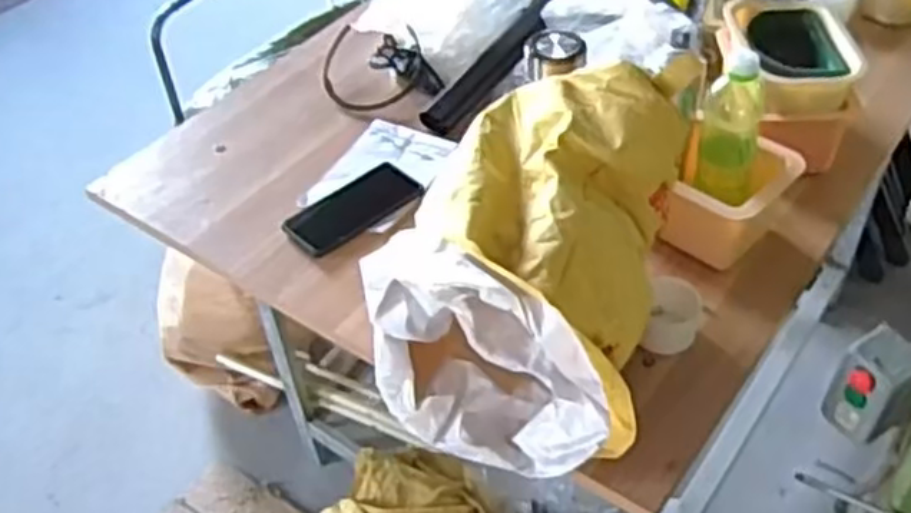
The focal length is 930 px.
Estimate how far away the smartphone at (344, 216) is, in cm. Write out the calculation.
Edge pixels: (294, 243), (408, 176)
Physical size parallel to the image plane ≈ 15.9 cm
Size in pixels = √((408 - 294)² + (243 - 176)²) = 132 px
Depth = focal length · physical size / size in pixels = 930 · 15.9 / 132 = 112.0 cm
